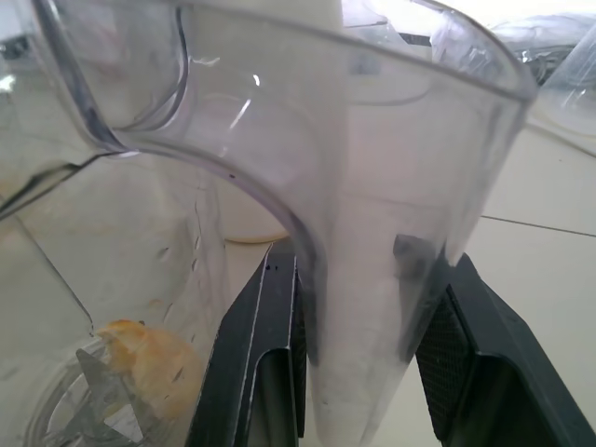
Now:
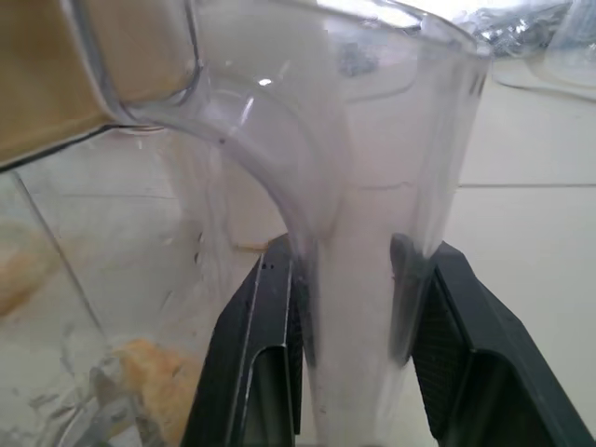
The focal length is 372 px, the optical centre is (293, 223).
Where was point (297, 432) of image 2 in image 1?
on the gripper
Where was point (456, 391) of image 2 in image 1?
on the gripper
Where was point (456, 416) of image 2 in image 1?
on the gripper
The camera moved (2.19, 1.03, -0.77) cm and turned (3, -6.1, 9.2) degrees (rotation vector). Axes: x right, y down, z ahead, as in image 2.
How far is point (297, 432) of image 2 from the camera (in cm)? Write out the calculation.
In image 1: it moves with the camera, so can't triangulate
Depth ≈ 7.2 cm
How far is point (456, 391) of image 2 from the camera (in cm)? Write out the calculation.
In image 1: it moves with the camera, so can't triangulate
Depth ≈ 6.3 cm
